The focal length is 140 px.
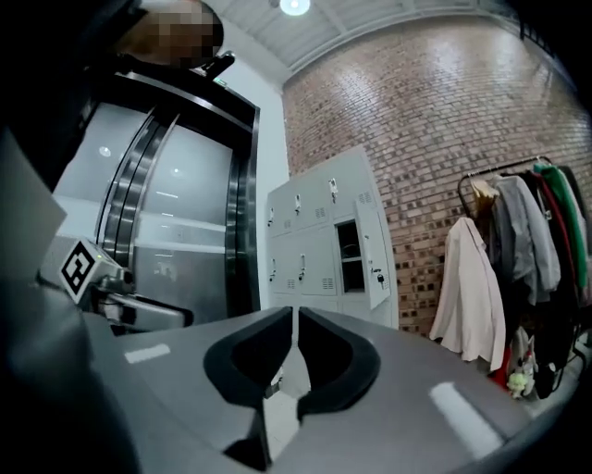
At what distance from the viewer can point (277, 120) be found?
182.7 cm

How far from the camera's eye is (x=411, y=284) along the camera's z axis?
0.815 meters

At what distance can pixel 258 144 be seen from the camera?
55.00 inches

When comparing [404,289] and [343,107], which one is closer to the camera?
[404,289]

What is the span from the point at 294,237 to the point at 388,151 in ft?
3.665

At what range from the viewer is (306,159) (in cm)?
156.3

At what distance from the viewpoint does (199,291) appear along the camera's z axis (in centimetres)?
86.9

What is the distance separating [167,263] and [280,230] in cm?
86.9

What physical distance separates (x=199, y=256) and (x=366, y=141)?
180.1 centimetres

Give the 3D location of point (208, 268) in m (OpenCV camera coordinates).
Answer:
(-0.687, 0.254, 0.965)

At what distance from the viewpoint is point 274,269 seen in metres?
1.091

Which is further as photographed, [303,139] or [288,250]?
[303,139]

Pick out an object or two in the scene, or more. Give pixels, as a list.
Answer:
- swung-out door (376, 263)

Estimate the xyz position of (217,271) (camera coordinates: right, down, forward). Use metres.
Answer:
(-0.634, 0.291, 1.012)

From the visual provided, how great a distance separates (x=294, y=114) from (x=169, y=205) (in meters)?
2.232

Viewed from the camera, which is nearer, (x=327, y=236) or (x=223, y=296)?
(x=327, y=236)

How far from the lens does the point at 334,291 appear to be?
759 millimetres

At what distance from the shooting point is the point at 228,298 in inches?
40.03
